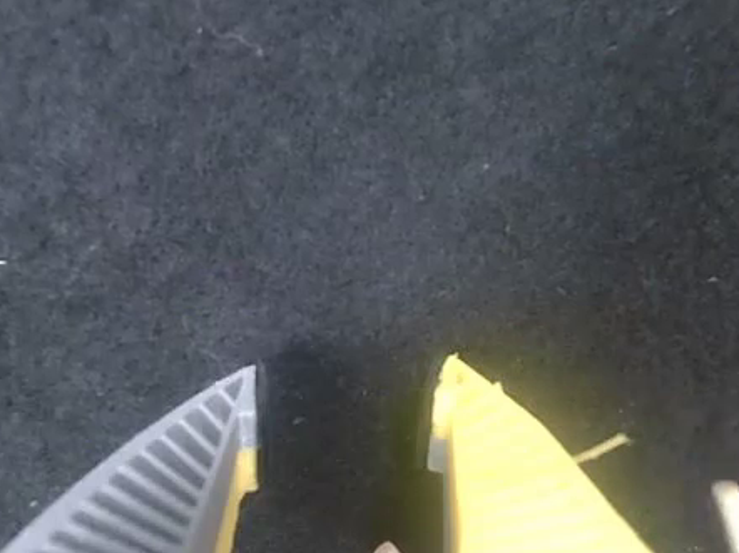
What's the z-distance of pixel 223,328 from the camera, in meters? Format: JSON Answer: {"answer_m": 0.124}
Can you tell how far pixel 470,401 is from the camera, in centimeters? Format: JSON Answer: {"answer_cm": 11.6}
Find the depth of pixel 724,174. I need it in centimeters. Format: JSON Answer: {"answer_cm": 13.0}
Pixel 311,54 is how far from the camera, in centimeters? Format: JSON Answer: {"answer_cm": 11.6}
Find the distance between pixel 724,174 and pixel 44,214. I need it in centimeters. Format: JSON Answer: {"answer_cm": 11.1}
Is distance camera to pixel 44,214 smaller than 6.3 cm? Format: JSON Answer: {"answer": false}
